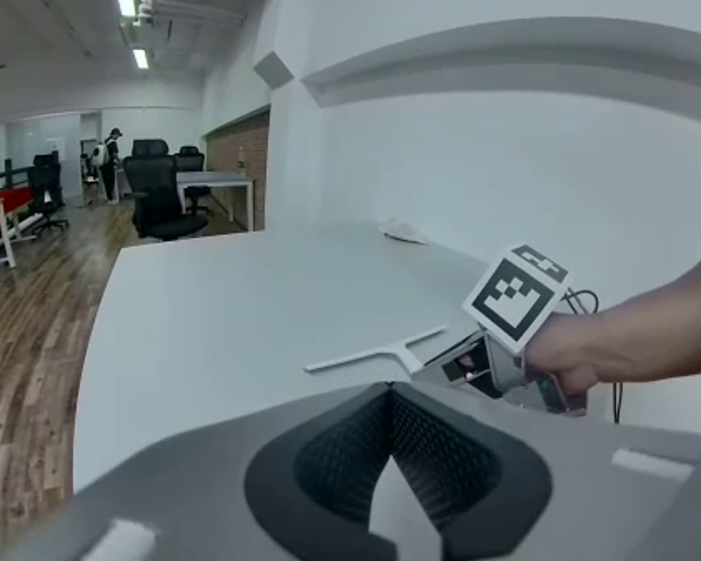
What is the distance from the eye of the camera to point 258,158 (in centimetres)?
242.4

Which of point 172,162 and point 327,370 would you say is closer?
point 327,370

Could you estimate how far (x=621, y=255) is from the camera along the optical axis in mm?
442

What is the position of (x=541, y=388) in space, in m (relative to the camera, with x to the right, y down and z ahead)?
(0.169, 0.103, 0.180)

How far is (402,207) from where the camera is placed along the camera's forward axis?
104.4 centimetres

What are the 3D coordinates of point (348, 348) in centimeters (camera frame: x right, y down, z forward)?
(-0.4, 10.6, 38.8)

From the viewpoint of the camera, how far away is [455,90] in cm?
70.7

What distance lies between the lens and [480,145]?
2.298 feet

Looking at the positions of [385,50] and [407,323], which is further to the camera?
[385,50]

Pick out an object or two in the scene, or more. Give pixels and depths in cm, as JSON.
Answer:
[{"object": "squeegee", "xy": [377, 352], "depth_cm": 37.5}]

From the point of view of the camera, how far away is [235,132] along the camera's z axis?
119.02 inches

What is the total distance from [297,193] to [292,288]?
1161 mm

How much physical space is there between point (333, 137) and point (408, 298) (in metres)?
1.19

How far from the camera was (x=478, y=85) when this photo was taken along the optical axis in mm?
635

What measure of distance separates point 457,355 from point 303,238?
0.71m

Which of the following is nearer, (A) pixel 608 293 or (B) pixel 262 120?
(A) pixel 608 293

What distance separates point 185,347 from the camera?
0.36 m

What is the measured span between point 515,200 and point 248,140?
2922 mm
